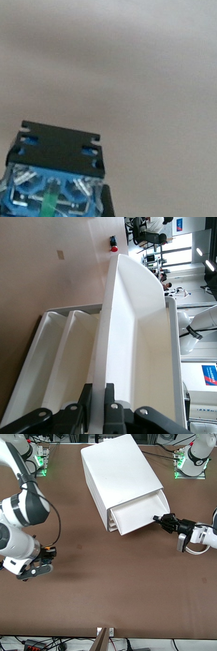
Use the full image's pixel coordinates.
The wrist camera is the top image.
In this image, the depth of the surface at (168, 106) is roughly 37.5 cm.
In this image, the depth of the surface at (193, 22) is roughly 35.1 cm.
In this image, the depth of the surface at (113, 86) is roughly 36.8 cm.
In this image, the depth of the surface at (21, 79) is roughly 36.5 cm.
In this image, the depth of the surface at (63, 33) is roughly 35.2 cm.
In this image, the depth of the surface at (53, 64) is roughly 36.1 cm.
